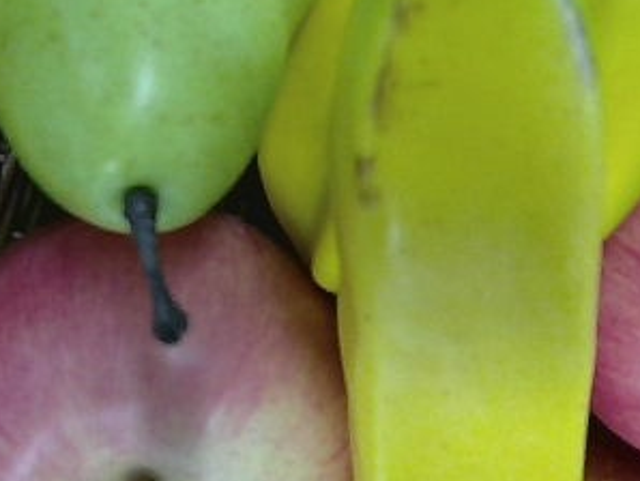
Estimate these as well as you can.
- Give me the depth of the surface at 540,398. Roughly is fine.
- 14 centimetres.
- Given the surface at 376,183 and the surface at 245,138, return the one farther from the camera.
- The surface at 245,138.
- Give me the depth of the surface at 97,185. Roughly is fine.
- 13 centimetres.
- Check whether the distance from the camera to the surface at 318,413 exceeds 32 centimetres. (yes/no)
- No.
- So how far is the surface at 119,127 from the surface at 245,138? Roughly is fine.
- 2 centimetres.
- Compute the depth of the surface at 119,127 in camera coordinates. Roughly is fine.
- 13 centimetres.
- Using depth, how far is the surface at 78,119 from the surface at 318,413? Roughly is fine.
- 7 centimetres.
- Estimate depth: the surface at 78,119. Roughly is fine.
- 13 centimetres.
